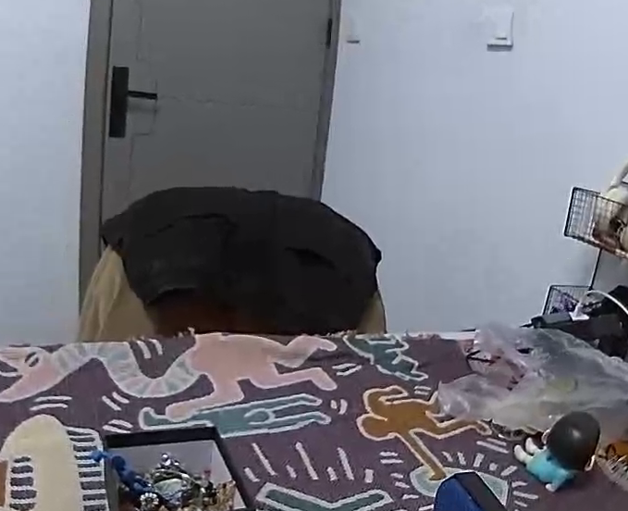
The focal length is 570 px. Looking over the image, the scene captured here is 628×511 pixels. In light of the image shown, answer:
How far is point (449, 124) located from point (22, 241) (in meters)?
1.39

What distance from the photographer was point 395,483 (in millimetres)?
545

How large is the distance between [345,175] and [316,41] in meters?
0.51

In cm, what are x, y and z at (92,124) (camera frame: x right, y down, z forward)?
(-69.8, -43.6, 170.7)

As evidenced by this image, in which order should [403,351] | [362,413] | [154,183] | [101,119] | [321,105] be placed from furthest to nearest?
[321,105] > [154,183] > [101,119] > [403,351] > [362,413]

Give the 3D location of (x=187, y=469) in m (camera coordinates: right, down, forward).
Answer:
(-0.112, 0.196, 0.487)

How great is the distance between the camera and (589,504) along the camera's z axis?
1.779 feet

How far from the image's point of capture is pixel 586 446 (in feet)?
1.77

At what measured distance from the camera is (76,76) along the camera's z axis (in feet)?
5.41

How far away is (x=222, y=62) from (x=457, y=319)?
3.702ft

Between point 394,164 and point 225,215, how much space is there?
916 millimetres

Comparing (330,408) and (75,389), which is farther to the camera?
(330,408)

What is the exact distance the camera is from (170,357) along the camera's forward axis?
0.70 meters

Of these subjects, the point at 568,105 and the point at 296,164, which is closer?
the point at 568,105

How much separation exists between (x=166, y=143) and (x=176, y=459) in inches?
60.20

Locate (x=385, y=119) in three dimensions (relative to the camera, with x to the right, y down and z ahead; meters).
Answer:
(0.239, -0.434, 1.797)

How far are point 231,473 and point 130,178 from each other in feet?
5.07

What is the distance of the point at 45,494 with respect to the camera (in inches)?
16.92

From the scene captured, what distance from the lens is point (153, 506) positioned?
15.74 inches

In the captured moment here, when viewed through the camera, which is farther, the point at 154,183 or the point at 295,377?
the point at 154,183

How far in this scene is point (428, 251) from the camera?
162.3 centimetres

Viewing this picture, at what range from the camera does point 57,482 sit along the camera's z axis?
450 millimetres

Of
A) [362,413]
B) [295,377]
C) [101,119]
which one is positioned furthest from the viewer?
[101,119]
